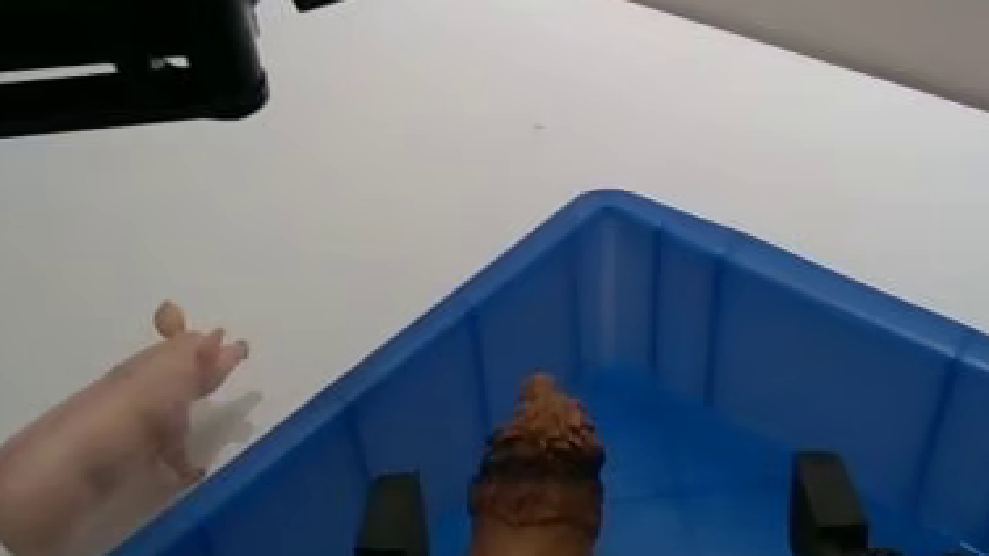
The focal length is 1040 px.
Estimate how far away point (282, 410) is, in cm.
37.4
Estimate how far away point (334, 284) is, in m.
0.425
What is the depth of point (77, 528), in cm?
29.8
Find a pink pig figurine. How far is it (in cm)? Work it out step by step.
Position in the image: (61, 468)
Edges: (6, 545), (237, 342)
Size in the image = sqrt((237 - 6)**2 + (545 - 342)**2) = 308 px
True size ~ 8.9 cm
Depth = focal length * true size / size in the image = 1040 * 8.9 / 308 = 30.1 cm
